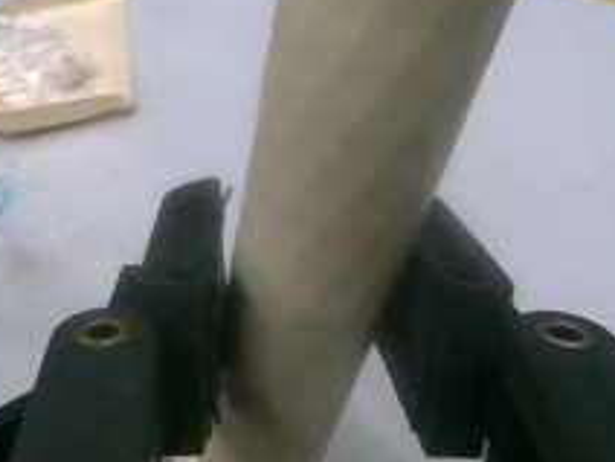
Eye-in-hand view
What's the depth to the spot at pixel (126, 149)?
36.0 cm
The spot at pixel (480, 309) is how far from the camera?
7.7 cm
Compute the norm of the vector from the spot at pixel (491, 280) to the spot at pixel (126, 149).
31.4 cm
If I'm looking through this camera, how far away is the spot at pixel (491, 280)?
7.8 cm
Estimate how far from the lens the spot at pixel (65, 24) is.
46.9 cm
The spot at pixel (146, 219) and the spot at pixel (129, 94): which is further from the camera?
the spot at pixel (129, 94)
